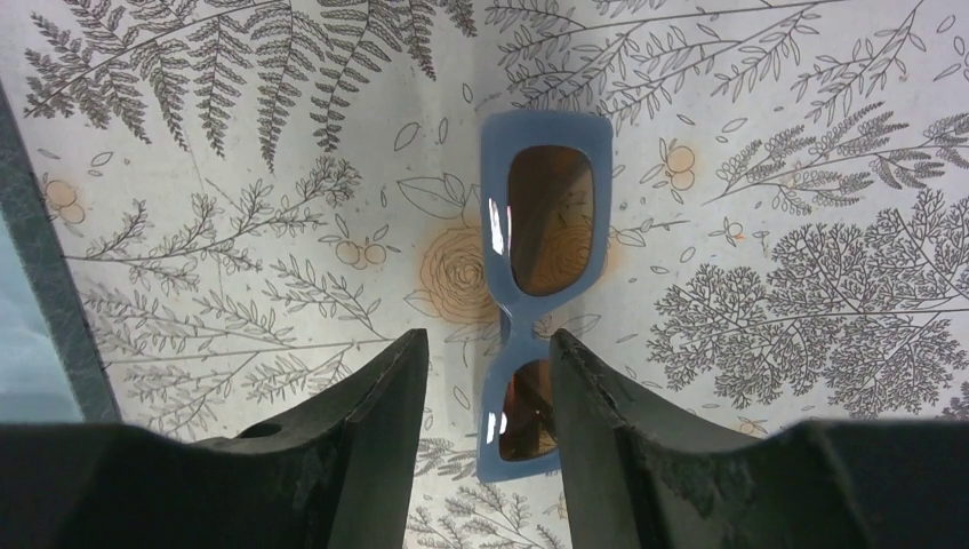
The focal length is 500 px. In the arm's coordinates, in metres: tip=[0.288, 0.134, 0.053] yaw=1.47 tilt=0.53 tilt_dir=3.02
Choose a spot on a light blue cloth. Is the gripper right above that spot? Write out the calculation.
Light blue cloth: at (38, 399)
Spot straight below the gripper: (485, 283)
Offset right in the picture ≈ -0.192 m
Offset up in the picture ≈ -0.050 m
Picture right, in the arm's axes = (cos(yaw), sin(yaw)) = (cos(1.47), sin(1.47)) = (0.101, 0.995)
Picture up, in the arm's axes = (-sin(yaw), cos(yaw)) = (-0.995, 0.101)
Move = offset right × picture right + offset up × picture up = -0.192 × (0.101, 0.995) + (-0.050) × (-0.995, 0.101) = (0.030, -0.196) m
Goal = tip + move = (0.288, 0.134) + (0.030, -0.196) = (0.318, -0.062) m
Length of the move = √(0.030² + (-0.196)²) = 0.198 m
Lined up (within 0.02 m)? 0.198 ≥ 0.02, so no
